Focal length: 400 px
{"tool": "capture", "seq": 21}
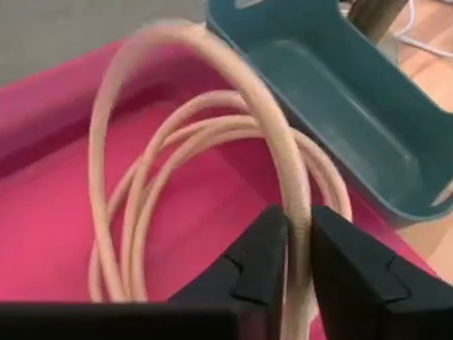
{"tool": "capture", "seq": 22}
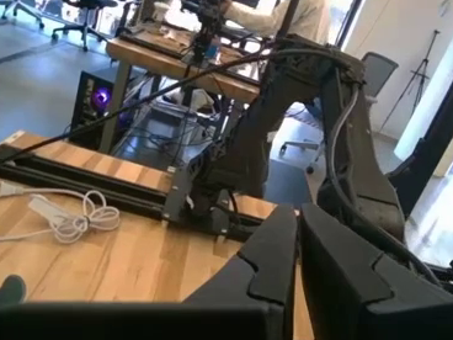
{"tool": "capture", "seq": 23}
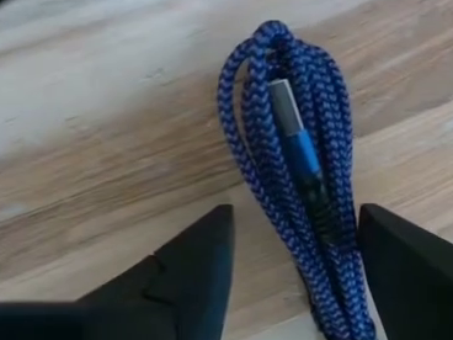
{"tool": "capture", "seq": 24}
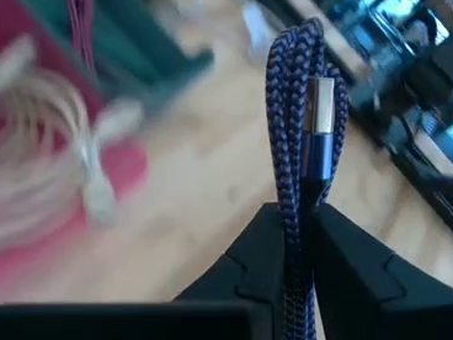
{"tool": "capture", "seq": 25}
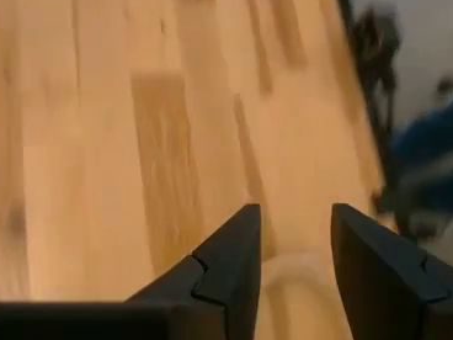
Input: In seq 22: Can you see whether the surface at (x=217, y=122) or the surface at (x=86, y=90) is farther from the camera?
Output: The surface at (x=217, y=122) is more distant.
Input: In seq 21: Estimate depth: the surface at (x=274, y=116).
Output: Approximately 10.0cm.
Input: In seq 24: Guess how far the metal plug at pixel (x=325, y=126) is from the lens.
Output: The metal plug at pixel (x=325, y=126) sits about 9.5cm away.
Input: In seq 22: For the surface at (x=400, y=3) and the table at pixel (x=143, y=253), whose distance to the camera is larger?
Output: The farther one is the surface at (x=400, y=3).
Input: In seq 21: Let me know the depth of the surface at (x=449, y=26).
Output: I'd estimate 44.6cm.
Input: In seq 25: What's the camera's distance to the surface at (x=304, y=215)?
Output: The camera is 37.0cm from the surface at (x=304, y=215).
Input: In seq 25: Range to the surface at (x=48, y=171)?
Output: It's roughly 32.8cm from the lens.
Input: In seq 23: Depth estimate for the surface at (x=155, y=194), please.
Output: 10.0cm or so.
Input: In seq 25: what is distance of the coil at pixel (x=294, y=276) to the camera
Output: It's about 35.3cm away.
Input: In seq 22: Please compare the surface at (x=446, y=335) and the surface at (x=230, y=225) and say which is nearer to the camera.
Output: It's the surface at (x=446, y=335).
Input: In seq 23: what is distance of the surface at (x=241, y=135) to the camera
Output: 9.5cm or so.
